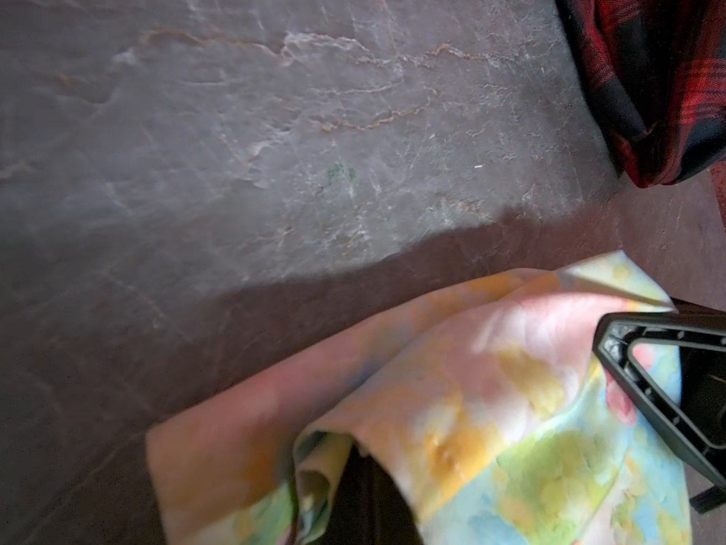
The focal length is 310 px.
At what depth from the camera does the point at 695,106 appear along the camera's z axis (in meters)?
0.207

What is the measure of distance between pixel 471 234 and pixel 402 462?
107mm

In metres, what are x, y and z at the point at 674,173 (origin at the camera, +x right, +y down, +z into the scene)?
(0.239, -0.071, 0.232)

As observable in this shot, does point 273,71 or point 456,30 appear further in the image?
point 456,30

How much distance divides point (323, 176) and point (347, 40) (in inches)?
2.28

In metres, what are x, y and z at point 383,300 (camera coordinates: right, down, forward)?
(0.008, 0.010, 0.118)

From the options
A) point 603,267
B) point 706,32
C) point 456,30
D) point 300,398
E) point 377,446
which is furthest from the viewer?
point 706,32

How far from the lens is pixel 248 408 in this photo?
0.086 meters

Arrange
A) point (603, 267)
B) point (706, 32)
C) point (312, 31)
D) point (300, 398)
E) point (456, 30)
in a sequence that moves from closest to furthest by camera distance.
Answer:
point (300, 398)
point (312, 31)
point (603, 267)
point (456, 30)
point (706, 32)

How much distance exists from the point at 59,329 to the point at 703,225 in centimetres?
58.3

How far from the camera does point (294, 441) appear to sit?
8.7 centimetres

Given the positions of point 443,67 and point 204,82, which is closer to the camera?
point 204,82

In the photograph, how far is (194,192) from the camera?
9.0 centimetres

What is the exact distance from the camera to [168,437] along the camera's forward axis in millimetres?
79

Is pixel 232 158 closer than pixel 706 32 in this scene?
Yes

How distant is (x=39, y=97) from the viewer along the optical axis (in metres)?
0.076

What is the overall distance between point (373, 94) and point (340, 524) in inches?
5.28

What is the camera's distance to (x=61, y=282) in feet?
0.242

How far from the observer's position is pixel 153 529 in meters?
0.076

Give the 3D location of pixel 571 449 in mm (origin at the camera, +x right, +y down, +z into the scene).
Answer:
(75, 59, 110)

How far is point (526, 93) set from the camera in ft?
0.636

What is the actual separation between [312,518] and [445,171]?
13.3 centimetres

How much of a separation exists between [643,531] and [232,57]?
0.223 metres
